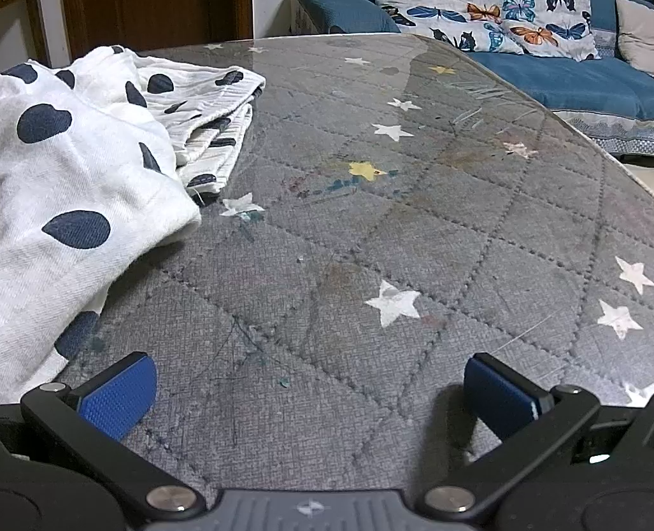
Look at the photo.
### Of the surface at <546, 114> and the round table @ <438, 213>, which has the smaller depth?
the round table @ <438, 213>

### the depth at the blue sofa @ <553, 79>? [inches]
Its depth is about 60.8 inches.

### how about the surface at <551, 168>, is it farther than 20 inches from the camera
No

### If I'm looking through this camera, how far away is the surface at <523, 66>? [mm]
1613 millimeters, roughly.

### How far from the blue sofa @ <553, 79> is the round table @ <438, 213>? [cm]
About 167.3 centimeters.

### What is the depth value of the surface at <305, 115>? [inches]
Depth: 13.0 inches.

